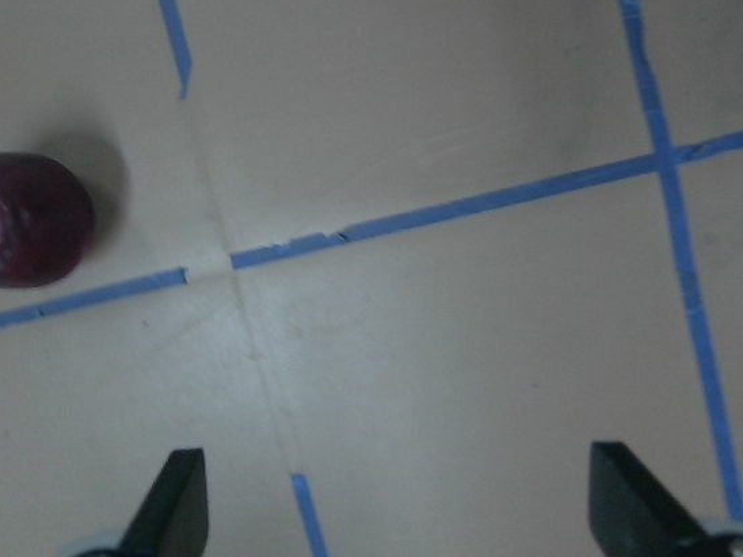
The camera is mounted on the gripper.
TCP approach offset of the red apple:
6 inches
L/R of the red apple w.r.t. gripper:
left
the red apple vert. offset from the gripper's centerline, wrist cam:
2 inches up
